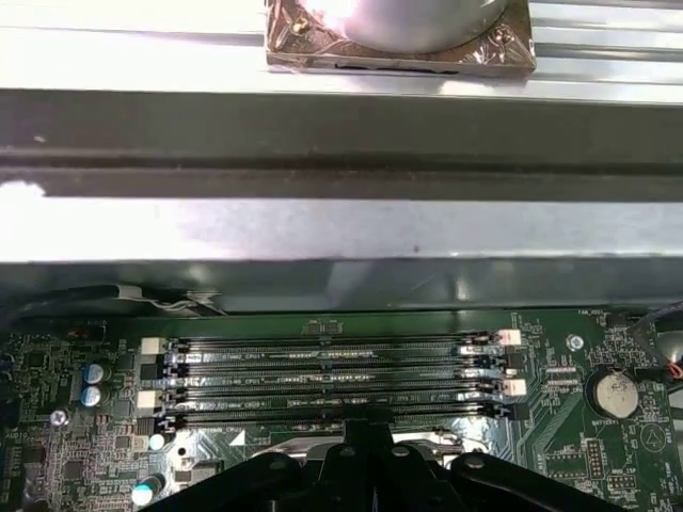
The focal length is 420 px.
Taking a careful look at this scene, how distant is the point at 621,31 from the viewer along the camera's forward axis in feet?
0.885

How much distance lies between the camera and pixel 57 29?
0.228 m

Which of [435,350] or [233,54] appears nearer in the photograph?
[435,350]

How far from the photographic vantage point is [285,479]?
9.9 cm

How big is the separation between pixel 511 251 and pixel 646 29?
0.325m

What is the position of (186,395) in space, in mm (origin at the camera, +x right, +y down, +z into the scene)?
(-65, 56, 178)

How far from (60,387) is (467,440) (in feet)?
0.584

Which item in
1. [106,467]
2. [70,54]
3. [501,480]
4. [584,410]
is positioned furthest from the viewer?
[70,54]

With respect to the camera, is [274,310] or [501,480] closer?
[501,480]

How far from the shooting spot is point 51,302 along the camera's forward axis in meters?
0.132

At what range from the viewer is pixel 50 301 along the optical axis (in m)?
0.132

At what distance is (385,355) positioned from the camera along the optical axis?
0.191 meters

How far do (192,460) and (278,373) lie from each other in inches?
1.95

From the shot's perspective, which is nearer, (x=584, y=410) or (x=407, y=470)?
(x=407, y=470)

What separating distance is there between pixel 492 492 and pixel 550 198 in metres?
0.082

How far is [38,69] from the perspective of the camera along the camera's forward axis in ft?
0.727

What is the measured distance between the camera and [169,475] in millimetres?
174

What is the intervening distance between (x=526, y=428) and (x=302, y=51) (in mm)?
226

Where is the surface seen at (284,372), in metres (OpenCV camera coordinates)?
(-0.024, 0.049, 0.186)

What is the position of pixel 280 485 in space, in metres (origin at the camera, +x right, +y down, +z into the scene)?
(-0.014, 0.052, 0.098)

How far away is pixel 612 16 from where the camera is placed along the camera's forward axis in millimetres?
271

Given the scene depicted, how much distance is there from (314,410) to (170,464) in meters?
0.064

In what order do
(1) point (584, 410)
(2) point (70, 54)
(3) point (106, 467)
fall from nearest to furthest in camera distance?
(3) point (106, 467)
(1) point (584, 410)
(2) point (70, 54)
